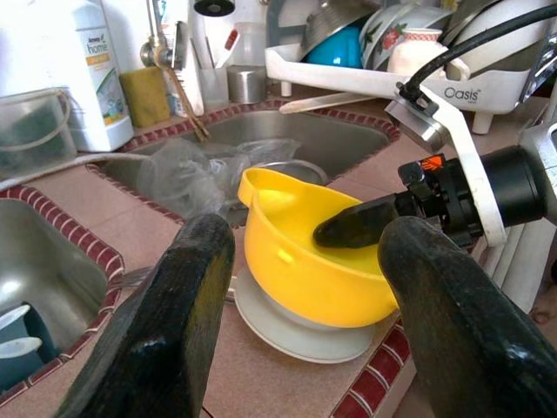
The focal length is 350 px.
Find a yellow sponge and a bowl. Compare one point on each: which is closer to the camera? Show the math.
Yellow sponge: at (144, 86), depth ~ 58.5 cm
Bowl: at (332, 286), depth ~ 18.0 cm
Depths: 18.0 < 58.5
Closer: bowl
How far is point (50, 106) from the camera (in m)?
0.44
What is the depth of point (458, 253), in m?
0.08
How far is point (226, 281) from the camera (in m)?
0.10
